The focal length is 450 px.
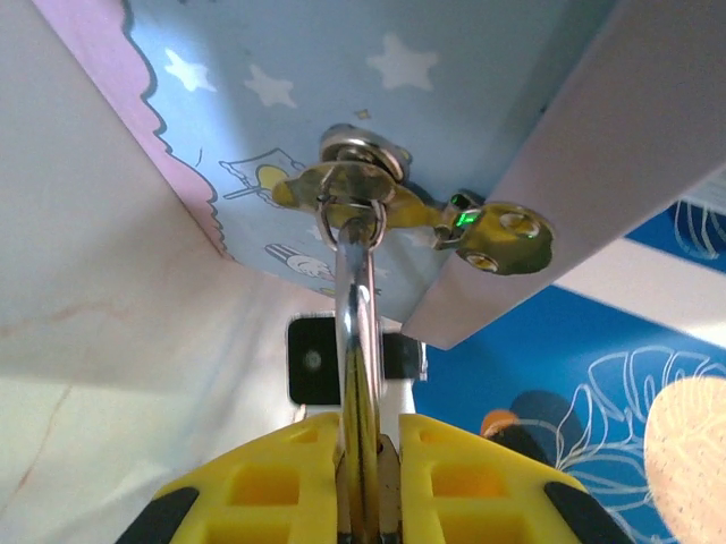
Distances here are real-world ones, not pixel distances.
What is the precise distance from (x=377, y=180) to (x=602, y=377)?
66.4 cm

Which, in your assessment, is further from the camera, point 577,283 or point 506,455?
point 577,283

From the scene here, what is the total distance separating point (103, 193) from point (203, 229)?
0.137 ft

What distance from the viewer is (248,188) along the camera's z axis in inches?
3.52

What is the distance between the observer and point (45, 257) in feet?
0.224

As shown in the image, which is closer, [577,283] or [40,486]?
[40,486]

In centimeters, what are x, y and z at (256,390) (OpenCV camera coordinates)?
(-6.2, 6.9, 25.8)

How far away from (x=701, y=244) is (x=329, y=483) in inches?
32.06

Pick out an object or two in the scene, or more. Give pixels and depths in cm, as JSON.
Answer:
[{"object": "hasp", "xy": [353, 183], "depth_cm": 7.2}]

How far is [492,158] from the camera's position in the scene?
0.201ft

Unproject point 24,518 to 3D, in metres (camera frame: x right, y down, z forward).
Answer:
(-0.067, 0.049, 0.087)

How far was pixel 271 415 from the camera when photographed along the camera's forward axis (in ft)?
1.120

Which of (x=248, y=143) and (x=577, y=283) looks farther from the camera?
(x=577, y=283)

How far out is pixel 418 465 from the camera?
0.230 ft

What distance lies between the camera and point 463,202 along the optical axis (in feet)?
0.239

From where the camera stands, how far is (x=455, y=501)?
0.201ft

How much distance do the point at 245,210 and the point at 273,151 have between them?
28 millimetres

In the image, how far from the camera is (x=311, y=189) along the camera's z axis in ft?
0.250
